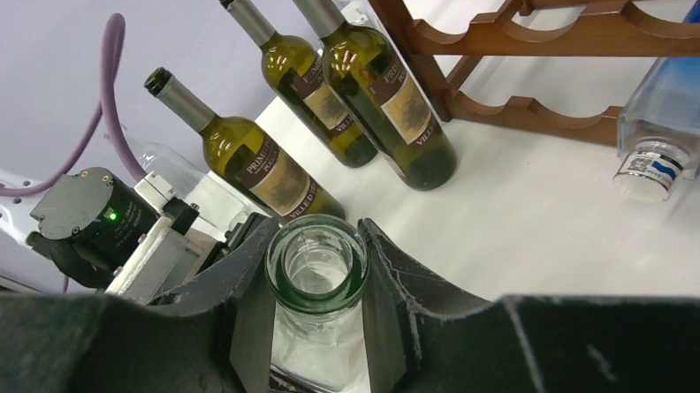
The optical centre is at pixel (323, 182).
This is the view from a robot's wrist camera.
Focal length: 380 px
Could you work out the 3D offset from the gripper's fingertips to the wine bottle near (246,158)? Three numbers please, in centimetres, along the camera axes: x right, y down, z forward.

(-8.1, -4.2, 25.9)

